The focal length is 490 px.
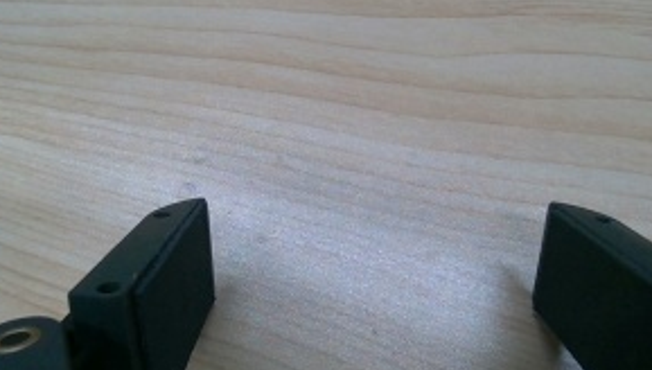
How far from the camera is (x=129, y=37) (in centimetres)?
14.3

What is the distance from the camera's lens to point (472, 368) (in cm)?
9.3

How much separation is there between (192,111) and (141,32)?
3.5 centimetres

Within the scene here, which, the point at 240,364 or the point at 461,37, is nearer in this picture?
the point at 240,364

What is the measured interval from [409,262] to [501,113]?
0.05 m

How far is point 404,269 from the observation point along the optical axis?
0.10 meters

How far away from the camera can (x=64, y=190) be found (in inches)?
4.58

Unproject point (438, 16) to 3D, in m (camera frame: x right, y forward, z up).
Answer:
(0.033, 0.147, 0.049)

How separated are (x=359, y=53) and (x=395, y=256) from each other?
6.2 centimetres

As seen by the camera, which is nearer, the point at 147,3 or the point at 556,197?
the point at 556,197

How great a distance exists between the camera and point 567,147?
122mm

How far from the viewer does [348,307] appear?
0.10m

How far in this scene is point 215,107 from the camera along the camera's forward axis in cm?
12.9

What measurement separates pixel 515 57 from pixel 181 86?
0.09 meters

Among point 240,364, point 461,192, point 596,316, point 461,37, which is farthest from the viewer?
point 461,37

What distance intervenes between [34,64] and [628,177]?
0.518 feet

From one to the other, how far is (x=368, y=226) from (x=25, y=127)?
0.297ft

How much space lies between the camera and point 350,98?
13.1 cm

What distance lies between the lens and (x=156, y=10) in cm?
14.9

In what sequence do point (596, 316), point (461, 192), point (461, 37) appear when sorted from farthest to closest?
point (461, 37) → point (461, 192) → point (596, 316)

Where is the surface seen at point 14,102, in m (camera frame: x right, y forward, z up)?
(-0.081, 0.131, 0.021)

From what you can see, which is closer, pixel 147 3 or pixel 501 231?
pixel 501 231

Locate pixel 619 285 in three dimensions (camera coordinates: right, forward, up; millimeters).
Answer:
(42, 68, -14)
